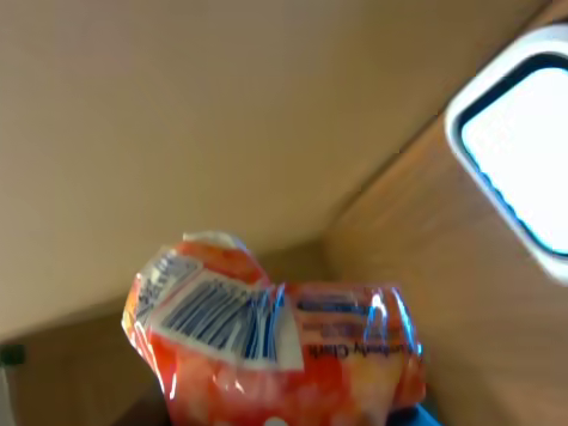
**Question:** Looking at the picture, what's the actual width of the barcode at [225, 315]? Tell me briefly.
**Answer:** The true width of the barcode at [225, 315] is 0.7 inches.

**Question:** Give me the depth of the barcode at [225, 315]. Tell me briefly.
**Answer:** The barcode at [225, 315] appears at a camera distance of 2.7 inches.

